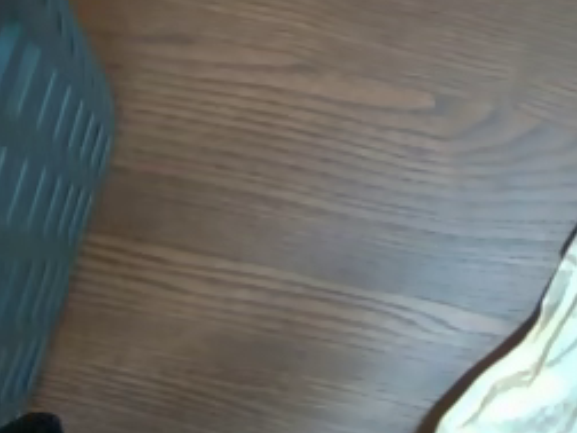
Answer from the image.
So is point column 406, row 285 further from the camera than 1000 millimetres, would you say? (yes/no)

No

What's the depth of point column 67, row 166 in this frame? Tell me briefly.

358 millimetres from the camera.

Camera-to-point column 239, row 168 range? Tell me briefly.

Approximately 447 millimetres.

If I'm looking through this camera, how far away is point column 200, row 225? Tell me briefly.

445 millimetres from the camera.

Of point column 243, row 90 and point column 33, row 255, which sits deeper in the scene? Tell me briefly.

Point column 243, row 90 is the farther one.

